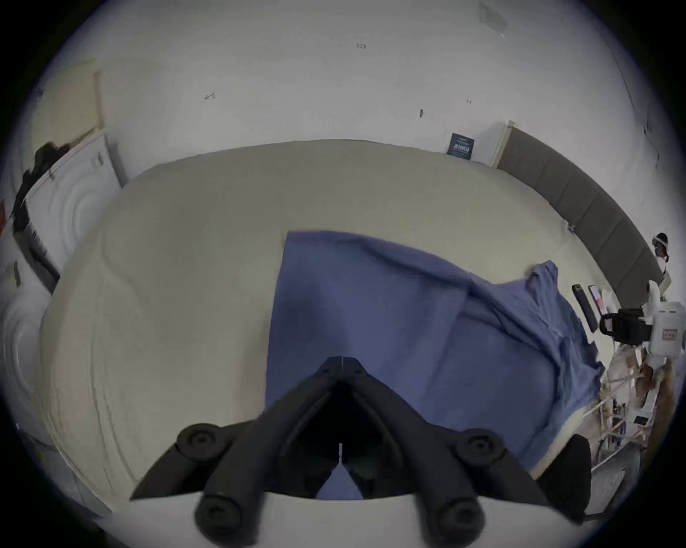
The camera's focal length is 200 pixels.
Work out which of the surface at (478, 186) and the surface at (382, 191) is closer to the camera. Answer: surface at (382, 191)
depth of the surface at (261, 210)
(in centimetres) Answer: 35.5
What's the camera's distance to the surface at (165, 281) (centimetres)? Answer: 23.5
